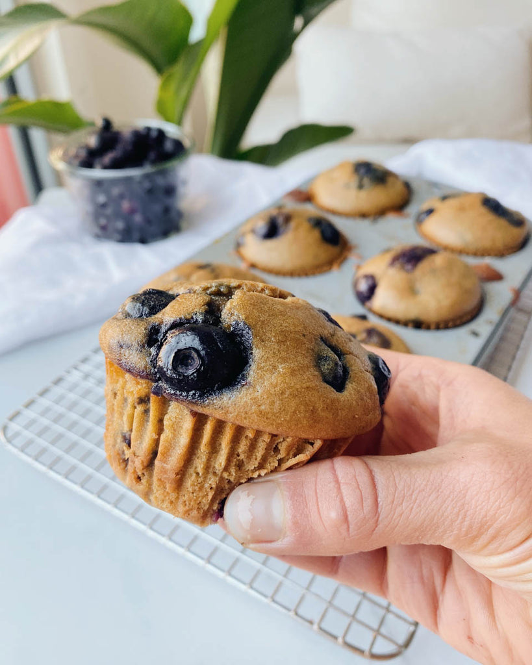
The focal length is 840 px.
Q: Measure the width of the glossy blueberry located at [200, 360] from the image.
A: 2.2 cm
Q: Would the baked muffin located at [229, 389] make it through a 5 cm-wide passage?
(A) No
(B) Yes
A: (A)
